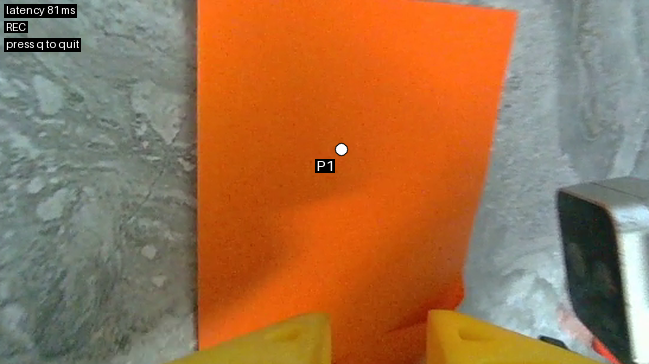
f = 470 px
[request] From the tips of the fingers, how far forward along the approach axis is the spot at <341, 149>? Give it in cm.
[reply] 2.8 cm.
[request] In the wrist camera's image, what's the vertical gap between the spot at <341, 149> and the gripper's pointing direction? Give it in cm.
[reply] 2.9 cm up.
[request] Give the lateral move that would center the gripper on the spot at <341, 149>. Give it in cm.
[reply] 0.8 cm left.
